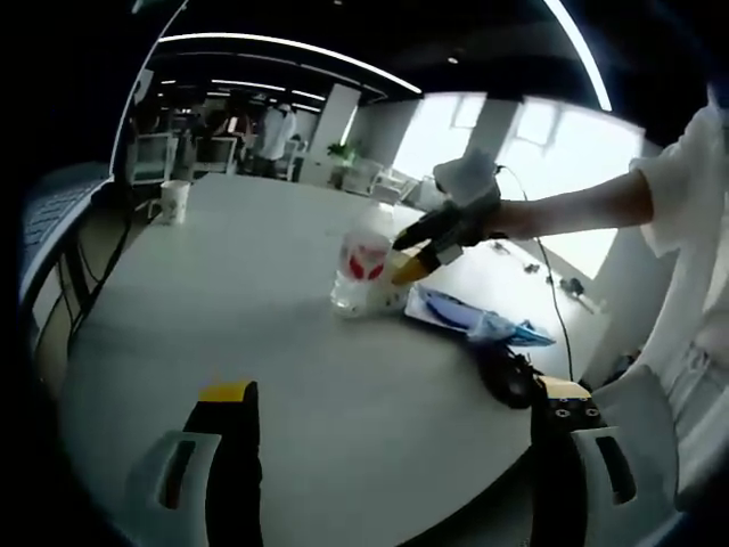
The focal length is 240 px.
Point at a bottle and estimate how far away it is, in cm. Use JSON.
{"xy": [368, 242], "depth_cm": 27.4}
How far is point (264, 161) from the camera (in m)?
2.235
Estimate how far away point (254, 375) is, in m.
0.194
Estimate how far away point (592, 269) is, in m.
1.742
